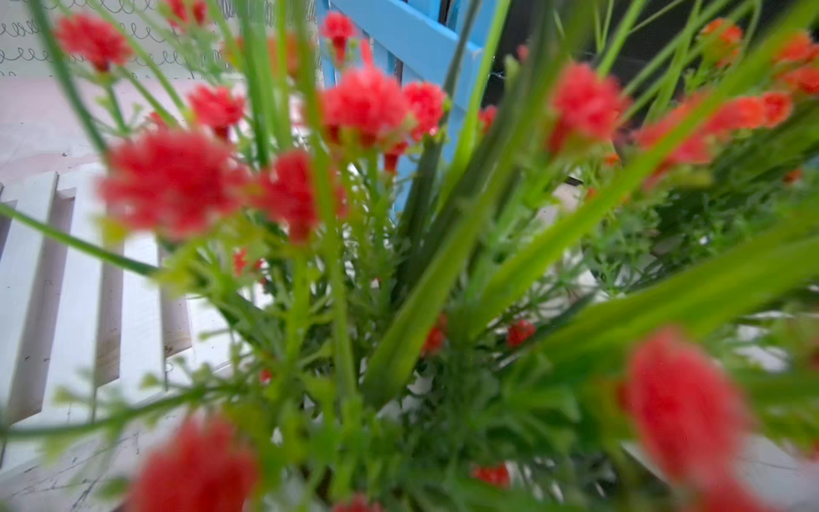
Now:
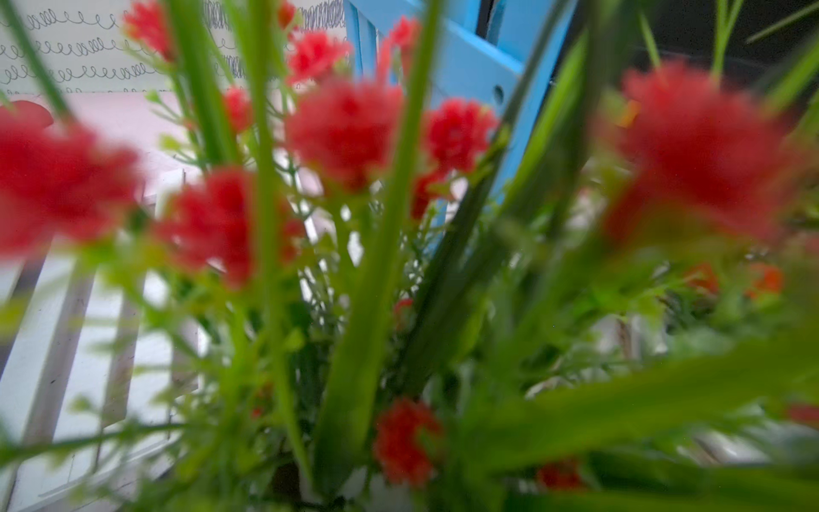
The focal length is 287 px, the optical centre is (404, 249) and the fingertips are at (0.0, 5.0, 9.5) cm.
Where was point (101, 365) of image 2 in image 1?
[85, 339]
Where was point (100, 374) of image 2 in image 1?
[85, 347]
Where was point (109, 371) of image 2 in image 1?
[96, 344]
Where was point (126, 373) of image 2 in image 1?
[109, 345]
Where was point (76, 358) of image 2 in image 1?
[57, 334]
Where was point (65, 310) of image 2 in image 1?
[35, 291]
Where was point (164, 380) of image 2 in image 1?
[157, 348]
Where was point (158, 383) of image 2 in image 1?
[152, 351]
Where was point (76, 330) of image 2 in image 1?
[50, 308]
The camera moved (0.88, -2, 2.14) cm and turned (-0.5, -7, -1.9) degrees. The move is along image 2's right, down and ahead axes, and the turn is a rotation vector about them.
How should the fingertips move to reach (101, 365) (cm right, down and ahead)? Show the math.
In image 1: (85, 339)
Lens distortion: small
With the camera's turn undone = (85, 339) rotated by (0.5, 7, 1.9) degrees = (153, 317)
Disparity in x = 153 - 101 = 52 px
Pixels from centre = 153 - 404 = -251 px
Depth = (focal length · move right - pixels from centre · move ahead) / disparity = (287 · 0.88 - (-251) · 2.14) / 52 = (252.56 - (-537.14)) / 52 = 789.7 / 52 = 15.2 cm
Right of the camera ≈ -16.1 cm
Down from the camera ≈ 5.8 cm
Offset = (right, down, depth) - fingertips = (-16.1, 5.8, 15.2) - (0.0, 5.0, 9.5) = (-16.1, 0.8, 5.7) cm
Between the fingers? no
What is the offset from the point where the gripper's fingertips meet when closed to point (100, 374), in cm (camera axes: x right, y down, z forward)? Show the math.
In image 1: (85, 347)
Lens distortion: small
With the camera's turn undone = (85, 347) rotated by (0.5, 7, 1.9) degrees = (152, 324)
Disparity in x = 152 - 100 = 52 px
Pixels from centre = 152 - 404 = -252 px
Depth = (focal length · move right - pixels from centre · move ahead) / disparity = (287 · 0.88 - (-252) · 2.14) / 52 = (252.56 - (-539.28)) / 52 = 791.84 / 52 = 15.2 cm
Right of the camera ≈ -16.2 cm
Down from the camera ≈ 6.2 cm
Offset = (right, down, depth) - fingertips = (-16.2, 6.2, 15.2) - (0.0, 5.0, 9.5) = (-16.2, 1.2, 5.7) cm
Between the fingers? no
